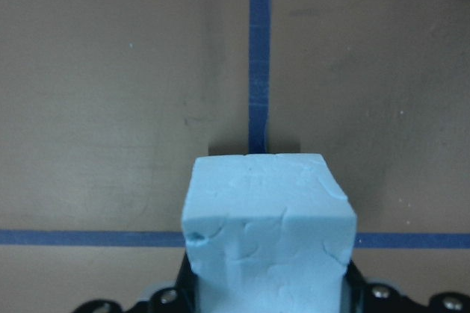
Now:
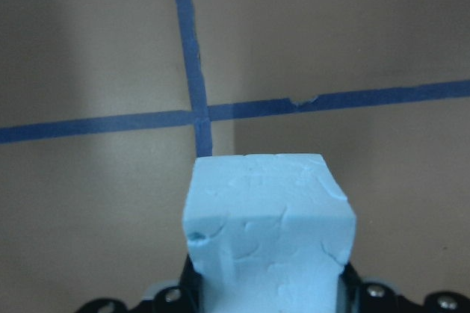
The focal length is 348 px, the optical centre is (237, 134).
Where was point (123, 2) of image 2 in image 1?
out of view
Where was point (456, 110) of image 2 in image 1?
[95, 258]
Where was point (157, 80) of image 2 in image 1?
out of view
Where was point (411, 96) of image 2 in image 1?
[45, 240]
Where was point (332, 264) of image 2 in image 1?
moved
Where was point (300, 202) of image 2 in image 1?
moved
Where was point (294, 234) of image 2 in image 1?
moved
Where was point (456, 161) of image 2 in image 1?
hidden
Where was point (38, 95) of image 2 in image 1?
out of view
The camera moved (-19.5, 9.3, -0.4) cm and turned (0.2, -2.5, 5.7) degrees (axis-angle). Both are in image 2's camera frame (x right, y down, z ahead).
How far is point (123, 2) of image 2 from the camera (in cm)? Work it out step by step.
Match in image 1: out of view, so can't triangulate
Depth by eye ≈ 19.2 cm
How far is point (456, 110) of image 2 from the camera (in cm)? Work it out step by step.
Match in image 1: (95, 258)
Lens distortion: small
Without the rotation = (95, 258) rotated by (-0.2, 2.5, -5.7) degrees = (125, 270)
Disparity in x = 125 − 456 = -331 px
Pixels from centre = 125 − 237 = -112 px
Depth = (focal length × move right − pixels from centre × move ahead) / disparity = (348 × (-19.5) − (-112) × (-0.4)) / (-331) = (-6786 − 44.8) / (-331) = -6830.8 / (-331) = 20.6 cm
